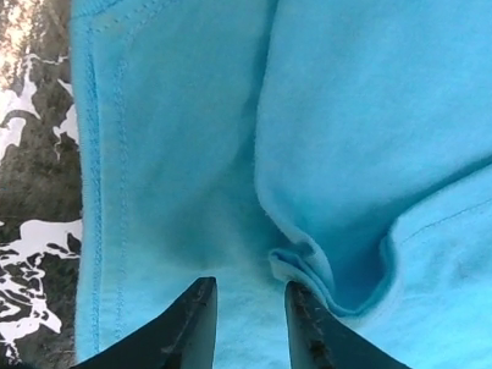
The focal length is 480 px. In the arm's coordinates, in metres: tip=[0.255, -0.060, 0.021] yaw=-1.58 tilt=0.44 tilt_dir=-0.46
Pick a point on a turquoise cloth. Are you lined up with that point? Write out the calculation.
Turquoise cloth: at (394, 125)
Going straight down, the gripper lands at: (244, 277)
Offset right in the picture ≈ 0.044 m
Offset up in the picture ≈ 0.051 m
Picture right, in the arm's axes = (cos(yaw), sin(yaw)) = (cos(-1.58), sin(-1.58)) = (-0.009, -1.000)
Picture up, in the arm's axes = (-sin(yaw), cos(yaw)) = (1.000, -0.009)
Move = offset right × picture right + offset up × picture up = 0.044 × (-0.009, -1.000) + 0.051 × (1.000, -0.009) = (0.051, -0.044) m
New position = tip + move = (0.255, -0.060) + (0.051, -0.044) = (0.306, -0.104) m
Distance to move = √(0.051² + (-0.044)²) = 0.067 m
Lined up (within 0.02 m)? 0.067 ≥ 0.02, so no
